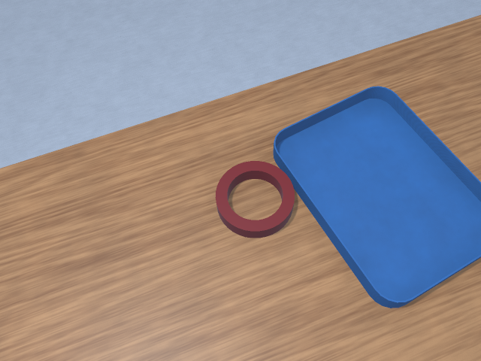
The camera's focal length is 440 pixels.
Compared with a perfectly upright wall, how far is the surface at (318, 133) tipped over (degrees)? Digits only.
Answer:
90
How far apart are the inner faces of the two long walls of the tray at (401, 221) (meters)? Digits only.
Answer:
0.209
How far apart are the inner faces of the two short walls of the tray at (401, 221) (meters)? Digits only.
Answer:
0.283
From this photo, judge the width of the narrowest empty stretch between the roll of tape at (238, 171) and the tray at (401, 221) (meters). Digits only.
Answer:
0.005
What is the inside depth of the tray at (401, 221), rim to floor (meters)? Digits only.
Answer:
0.027
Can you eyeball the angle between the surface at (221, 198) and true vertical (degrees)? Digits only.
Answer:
90
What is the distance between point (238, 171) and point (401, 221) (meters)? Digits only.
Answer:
0.233
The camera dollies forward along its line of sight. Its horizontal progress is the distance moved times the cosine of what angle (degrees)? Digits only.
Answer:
61
